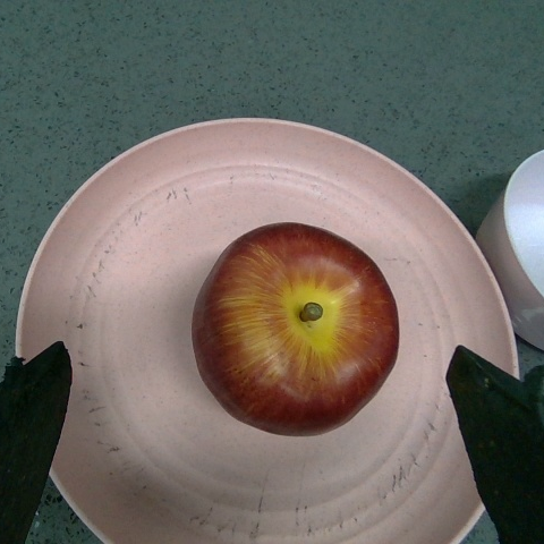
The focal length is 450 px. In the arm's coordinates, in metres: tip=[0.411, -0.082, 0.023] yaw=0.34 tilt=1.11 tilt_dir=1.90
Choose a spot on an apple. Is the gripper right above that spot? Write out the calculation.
Apple: pixel (296, 316)
Spot straight below the gripper: (221, 463)
Error right in the image ≈ 0.020 m
Error up in the image ≈ 0.031 m
Image right, in the arm's axes = (cos(yaw), sin(yaw)) = (cos(0.34), sin(0.34)) = (0.943, 0.333)
Image up, in the arm's axes = (-sin(yaw), cos(yaw)) = (-0.333, 0.943)
Move = error right × image right + error up × image up = 0.020 × (0.943, 0.333) + 0.031 × (-0.333, 0.943) = (0.009, 0.036) m
Goal = tip + move = (0.411, -0.082) + (0.009, 0.036) = (0.420, -0.046) m
Distance to move = √(0.009² + 0.036²) = 0.037 m
Lined up (within 0.02 m)? 0.037 ≥ 0.02, so no
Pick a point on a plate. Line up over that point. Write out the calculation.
Plate: pixel (154, 465)
Spot straight below the gripper: (221, 463)
Error right in the image ≈ -0.028 m
Error up in the image ≈ -0.002 m
Image right, in the arm's axes = (cos(yaw), sin(yaw)) = (cos(0.34), sin(0.34)) = (0.943, 0.333)
Image up, in the arm's axes = (-sin(yaw), cos(yaw)) = (-0.333, 0.943)
Move = error right × image right + error up × image up = -0.028 × (0.943, 0.333) + (-0.002) × (-0.333, 0.943) = (-0.026, -0.011) m
Goal = tip + move = (0.411, -0.082) + (-0.026, -0.011) = (0.385, -0.093) m
Distance to move = √((-0.026)² + (-0.011)²) = 0.028 m
Already lined up (within 0.02 m)? 0.028 ≥ 0.02, so no
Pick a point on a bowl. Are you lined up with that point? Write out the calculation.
Bowl: pixel (527, 232)
Spot straight below the gripper: (221, 463)
Error right in the image ≈ 0.178 m
Error up in the image ≈ 0.127 m
Image right, in the arm's axes = (cos(yaw), sin(yaw)) = (cos(0.34), sin(0.34)) = (0.943, 0.333)
Image up, in the arm's axes = (-sin(yaw), cos(yaw)) = (-0.333, 0.943)
Move = error right × image right + error up × image up = 0.178 × (0.943, 0.333) + 0.127 × (-0.333, 0.943) = (0.126, 0.179) m
Goal = tip + move = (0.411, -0.082) + (0.126, 0.179) = (0.537, 0.097) m
Distance to move = √(0.126² + 0.179²) = 0.219 m
Lined up (within 0.02 m)? 0.219 ≥ 0.02, so no
